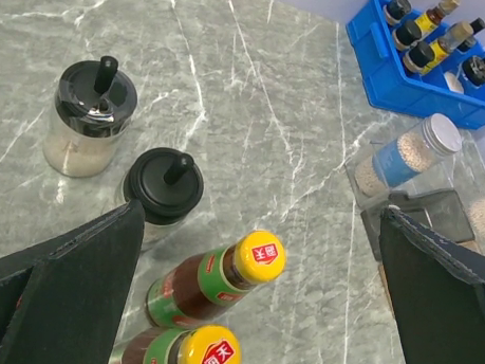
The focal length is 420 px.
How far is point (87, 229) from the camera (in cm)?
11.5
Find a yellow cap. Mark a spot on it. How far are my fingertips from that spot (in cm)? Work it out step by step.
Where the fingertips would meet: pixel (259, 214), depth ≈ 14.9 cm
Yellow cap: pixel (260, 257), depth ≈ 26.0 cm
Ahead = object depth − fingertip depth = 26.0 − 14.9 = 11.1 cm
Right of the fingertips ≈ -0.4 cm
Down from the fingertips ≈ 4.0 cm
Straight-line distance = √(ahead² + right² + down²) = √(11.1² + (-0.4)² + 4.0²) = 11.8 cm
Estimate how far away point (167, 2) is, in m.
0.577
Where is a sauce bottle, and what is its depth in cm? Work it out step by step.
Position in the image: (212, 279)
Edges: (198, 255), (231, 305)
Apparent span = √((231 − 198)² + (305 − 255)²) = 60 px
Actual span ≈ 4.4 cm
Distance from the camera = focal length × actual span ÷ apparent span = 420 × 4.4 ÷ 60 = 30.8 cm
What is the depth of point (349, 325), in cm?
50.8
